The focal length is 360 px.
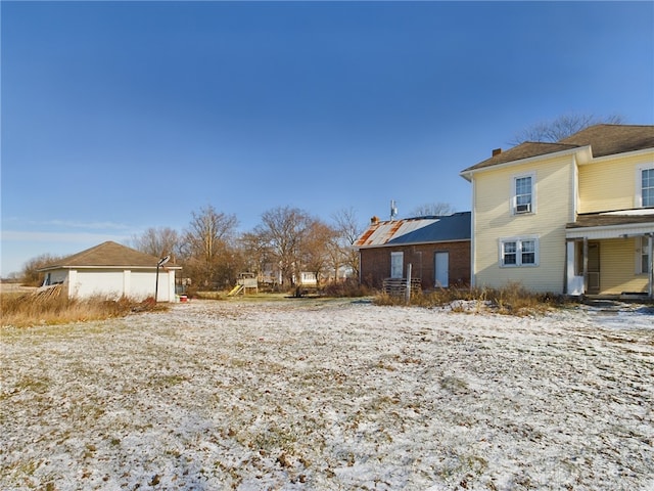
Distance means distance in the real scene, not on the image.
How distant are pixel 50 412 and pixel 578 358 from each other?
7.29 metres

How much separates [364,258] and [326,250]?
59.4ft

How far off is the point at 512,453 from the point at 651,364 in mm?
4006

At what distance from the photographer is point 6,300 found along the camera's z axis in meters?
13.1

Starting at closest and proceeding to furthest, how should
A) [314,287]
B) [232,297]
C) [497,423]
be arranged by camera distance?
[497,423] < [232,297] < [314,287]

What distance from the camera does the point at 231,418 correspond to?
376 cm

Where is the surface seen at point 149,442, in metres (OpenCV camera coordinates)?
(-1.62, 1.80, 3.29)

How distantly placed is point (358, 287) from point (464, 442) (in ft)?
64.6

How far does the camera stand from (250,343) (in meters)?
7.68

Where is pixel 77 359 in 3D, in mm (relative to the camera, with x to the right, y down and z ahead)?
(-4495, 2050, 6480)

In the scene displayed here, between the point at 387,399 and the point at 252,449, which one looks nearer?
the point at 252,449

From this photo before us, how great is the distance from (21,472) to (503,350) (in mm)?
6553

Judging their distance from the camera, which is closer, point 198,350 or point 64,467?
point 64,467

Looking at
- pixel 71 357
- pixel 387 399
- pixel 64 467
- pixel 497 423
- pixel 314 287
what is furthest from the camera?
pixel 314 287

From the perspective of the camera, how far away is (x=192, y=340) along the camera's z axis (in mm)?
8273

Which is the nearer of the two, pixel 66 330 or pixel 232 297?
pixel 66 330

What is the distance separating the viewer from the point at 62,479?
107 inches

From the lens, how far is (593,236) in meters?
13.4

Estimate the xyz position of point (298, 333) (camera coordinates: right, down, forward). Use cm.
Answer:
(-67, 212, 863)

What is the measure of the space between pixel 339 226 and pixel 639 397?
4373cm

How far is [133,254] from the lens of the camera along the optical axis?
2489 centimetres

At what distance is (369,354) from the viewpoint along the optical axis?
641 cm

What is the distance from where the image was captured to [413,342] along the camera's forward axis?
24.2 feet
